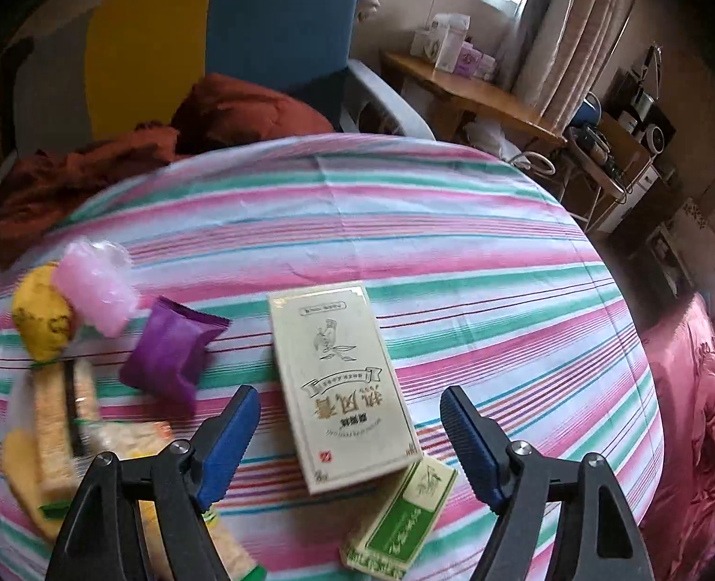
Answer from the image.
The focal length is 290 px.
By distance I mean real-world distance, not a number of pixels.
the spot at (442, 388)–the spot at (527, 278) distance: 16.0 cm.
the spot at (358, 416) z-depth: 11.6 cm.
distance from camera to the spot at (527, 278): 25.6 cm.
the spot at (266, 543) observed depth: 10.5 cm.
extra depth of the spot at (408, 284) over the spot at (442, 388): 4.1 cm.
